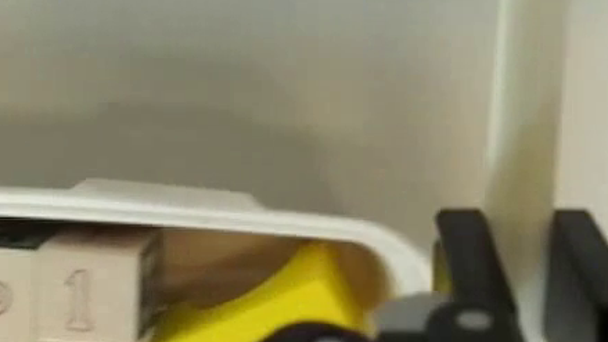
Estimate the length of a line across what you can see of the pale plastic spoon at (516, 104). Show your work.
Actual size ≈ 1.1 cm
Endpoints: (491, 102), (561, 108)
Size in the image = √((561 - 491)² + (108 - 102)²) = 70 px
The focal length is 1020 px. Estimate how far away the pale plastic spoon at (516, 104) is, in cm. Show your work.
Depth = focal length · actual size / size in the image = 1020 · 1.1 / 70 = 16.0 cm
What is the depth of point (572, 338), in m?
0.150
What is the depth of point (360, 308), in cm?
31.4
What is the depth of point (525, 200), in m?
0.169
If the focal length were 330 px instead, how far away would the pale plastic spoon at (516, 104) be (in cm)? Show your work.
Depth = focal length · actual size / size in the image = 330 · 1.1 / 70 = 5.2 cm
